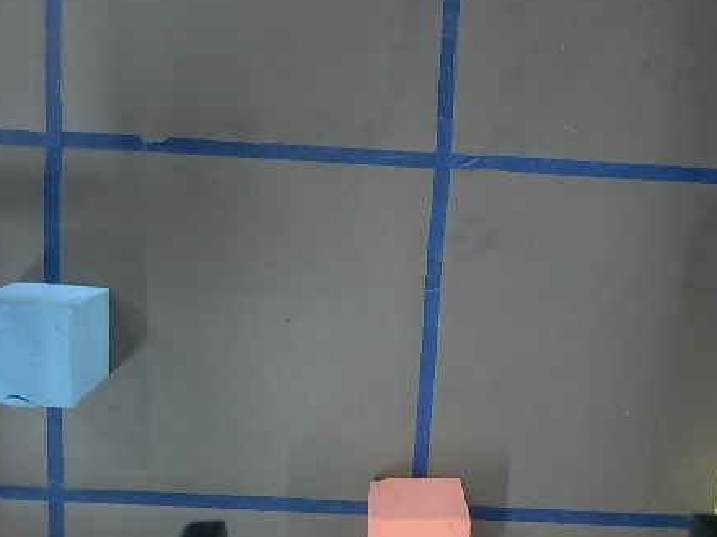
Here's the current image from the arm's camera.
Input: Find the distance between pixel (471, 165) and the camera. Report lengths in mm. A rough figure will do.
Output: 479 millimetres
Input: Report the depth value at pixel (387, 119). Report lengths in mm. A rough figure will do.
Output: 476 millimetres
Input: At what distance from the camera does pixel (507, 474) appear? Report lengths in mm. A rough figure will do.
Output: 515 millimetres
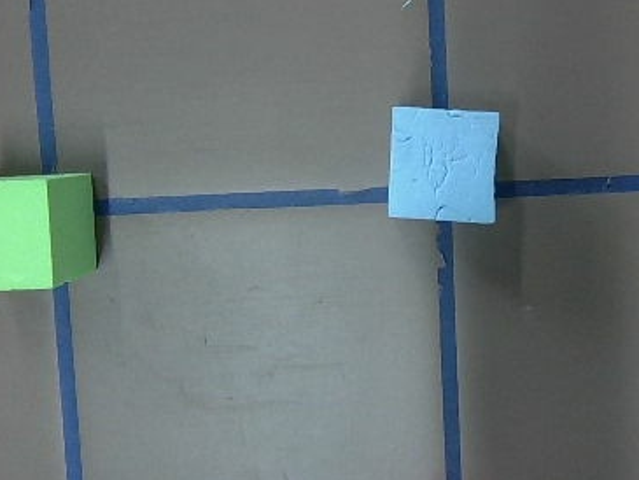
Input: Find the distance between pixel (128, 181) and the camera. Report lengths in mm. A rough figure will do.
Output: 514 millimetres
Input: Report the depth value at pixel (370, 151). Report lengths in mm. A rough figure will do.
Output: 494 millimetres
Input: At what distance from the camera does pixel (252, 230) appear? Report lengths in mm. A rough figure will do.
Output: 509 millimetres
